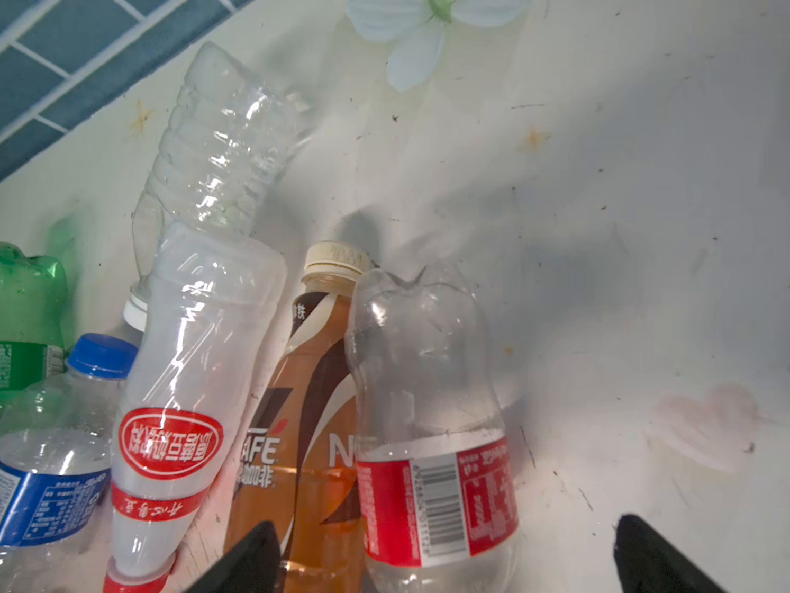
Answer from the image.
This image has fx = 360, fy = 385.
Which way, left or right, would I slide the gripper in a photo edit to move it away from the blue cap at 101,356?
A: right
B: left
A: right
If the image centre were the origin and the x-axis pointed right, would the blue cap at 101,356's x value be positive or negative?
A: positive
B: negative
B: negative
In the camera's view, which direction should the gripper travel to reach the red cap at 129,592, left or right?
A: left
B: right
A: left
